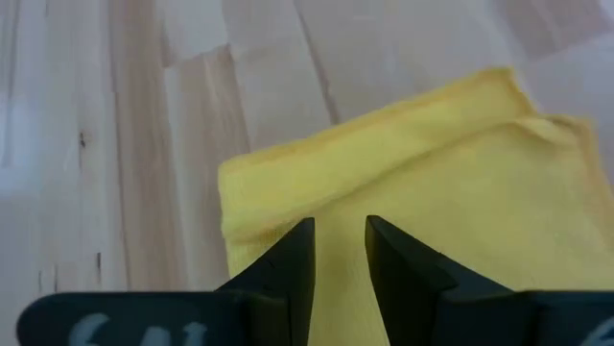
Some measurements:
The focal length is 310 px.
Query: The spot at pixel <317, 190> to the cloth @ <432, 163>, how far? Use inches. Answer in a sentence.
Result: The distance of the spot at pixel <317, 190> from the cloth @ <432, 163> is about 1.9 inches.
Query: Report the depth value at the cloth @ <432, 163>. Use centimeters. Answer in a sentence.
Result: The cloth @ <432, 163> has a depth from the camera of 12.5 centimeters.
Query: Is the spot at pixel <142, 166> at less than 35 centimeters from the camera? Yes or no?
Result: yes
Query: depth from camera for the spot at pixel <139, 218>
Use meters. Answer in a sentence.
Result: Measured from the camera, the spot at pixel <139, 218> is 0.164 meters away.
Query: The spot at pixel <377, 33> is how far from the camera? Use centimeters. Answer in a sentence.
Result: Looking through the camera, the spot at pixel <377, 33> is about 16.4 centimeters away.
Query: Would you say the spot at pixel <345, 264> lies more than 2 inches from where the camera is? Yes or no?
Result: yes
